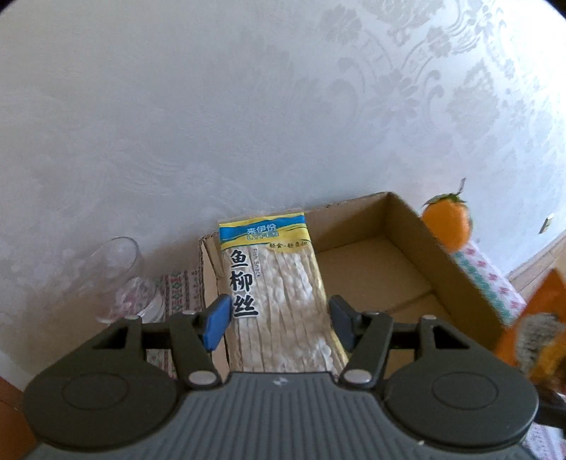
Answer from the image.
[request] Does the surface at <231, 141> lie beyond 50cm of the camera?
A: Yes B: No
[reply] B
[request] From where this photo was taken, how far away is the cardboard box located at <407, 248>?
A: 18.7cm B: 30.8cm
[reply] B
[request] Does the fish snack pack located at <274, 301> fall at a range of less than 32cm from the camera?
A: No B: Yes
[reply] B
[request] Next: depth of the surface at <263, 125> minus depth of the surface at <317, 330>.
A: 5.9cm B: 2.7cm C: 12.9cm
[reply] C
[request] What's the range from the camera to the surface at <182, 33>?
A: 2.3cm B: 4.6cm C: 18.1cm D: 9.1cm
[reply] C
